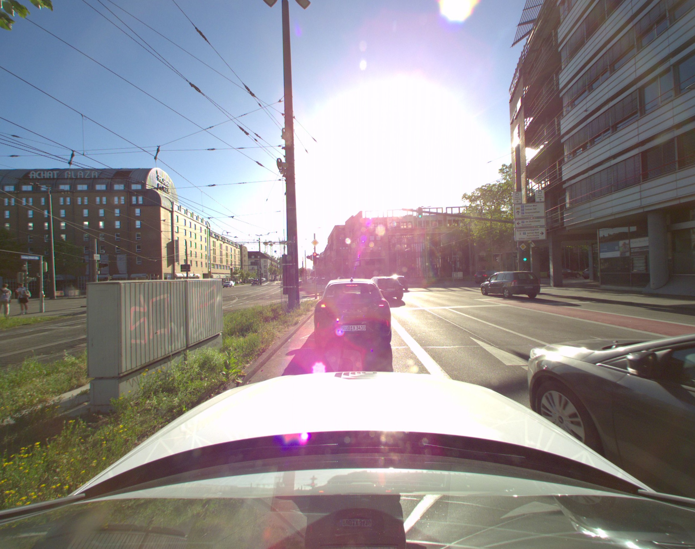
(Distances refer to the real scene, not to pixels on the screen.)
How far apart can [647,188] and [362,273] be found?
63532 millimetres

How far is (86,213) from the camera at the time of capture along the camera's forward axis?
58.7m

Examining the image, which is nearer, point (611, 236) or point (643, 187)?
point (643, 187)

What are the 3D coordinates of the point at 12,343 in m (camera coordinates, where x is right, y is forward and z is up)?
(-10.18, 7.79, -2.08)

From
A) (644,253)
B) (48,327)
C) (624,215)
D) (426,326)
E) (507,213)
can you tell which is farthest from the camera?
(507,213)

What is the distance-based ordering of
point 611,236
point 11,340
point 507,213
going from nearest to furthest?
point 11,340 → point 611,236 → point 507,213

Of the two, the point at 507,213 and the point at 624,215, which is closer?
the point at 624,215

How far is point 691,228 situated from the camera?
12310mm

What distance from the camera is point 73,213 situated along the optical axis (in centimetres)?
5865

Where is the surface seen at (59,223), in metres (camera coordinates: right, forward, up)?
(-65.87, 58.59, 10.92)

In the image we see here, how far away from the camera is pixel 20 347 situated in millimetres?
7216

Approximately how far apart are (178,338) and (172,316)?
365 millimetres

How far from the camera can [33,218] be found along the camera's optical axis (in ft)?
191

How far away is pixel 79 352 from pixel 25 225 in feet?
278

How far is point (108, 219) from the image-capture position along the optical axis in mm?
58979

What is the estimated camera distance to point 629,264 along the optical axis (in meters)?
16.2

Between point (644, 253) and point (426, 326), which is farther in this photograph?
point (644, 253)

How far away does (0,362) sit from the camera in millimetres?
5770

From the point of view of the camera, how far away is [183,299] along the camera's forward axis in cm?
407

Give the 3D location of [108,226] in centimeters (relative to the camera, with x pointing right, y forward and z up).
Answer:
(-5537, 5903, 1052)

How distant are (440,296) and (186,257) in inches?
2592

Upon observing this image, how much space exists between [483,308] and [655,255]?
10.2 metres

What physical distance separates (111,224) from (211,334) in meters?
76.0
